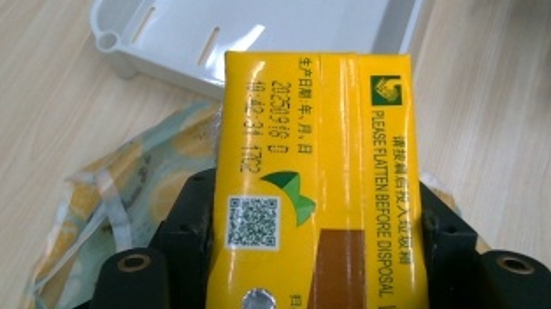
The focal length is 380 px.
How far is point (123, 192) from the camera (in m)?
0.177
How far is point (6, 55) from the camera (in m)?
0.291
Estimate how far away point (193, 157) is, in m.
0.197
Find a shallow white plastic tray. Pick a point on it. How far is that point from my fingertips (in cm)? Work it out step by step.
Where the fingertips would meet: pixel (299, 199), depth ≈ 11.4 cm
Shallow white plastic tray: pixel (178, 13), depth ≈ 29.7 cm
Forward = object depth − fingertip depth = 29.7 − 11.4 = 18.3 cm
Right of the fingertips ≈ -7.9 cm
Down from the fingertips ≈ -13.3 cm
Total distance = √(forward² + right² + down²) = √(18.3² + (-7.9)² + (-13.3)²) = 24.0 cm
